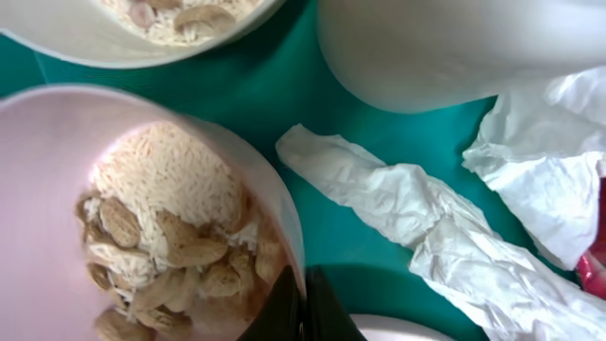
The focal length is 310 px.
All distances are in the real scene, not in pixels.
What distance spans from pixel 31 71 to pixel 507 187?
0.19 metres

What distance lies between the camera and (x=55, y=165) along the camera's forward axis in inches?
4.25

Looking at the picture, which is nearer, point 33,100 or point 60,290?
point 33,100

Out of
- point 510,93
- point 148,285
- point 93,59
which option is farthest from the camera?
point 148,285

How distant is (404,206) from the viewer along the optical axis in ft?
0.38

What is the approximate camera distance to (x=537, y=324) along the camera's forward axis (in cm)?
9.9

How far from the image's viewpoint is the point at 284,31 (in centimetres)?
11.9

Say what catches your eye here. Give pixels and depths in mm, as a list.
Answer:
- teal tray (256,104): 126 mm

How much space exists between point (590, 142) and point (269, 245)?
101 millimetres

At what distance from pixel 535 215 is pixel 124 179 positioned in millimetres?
152

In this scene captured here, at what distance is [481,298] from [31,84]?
19.6 cm

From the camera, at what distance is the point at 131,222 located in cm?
11.8

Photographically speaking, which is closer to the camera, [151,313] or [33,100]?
[33,100]

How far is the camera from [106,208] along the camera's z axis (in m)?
0.12

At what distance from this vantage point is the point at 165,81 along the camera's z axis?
0.13 m

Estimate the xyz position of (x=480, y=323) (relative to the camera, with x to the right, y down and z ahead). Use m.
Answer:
(0.069, 0.060, 0.120)

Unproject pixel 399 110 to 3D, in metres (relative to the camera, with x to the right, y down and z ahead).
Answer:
(0.036, -0.023, 0.116)

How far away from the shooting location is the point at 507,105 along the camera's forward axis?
0.10m
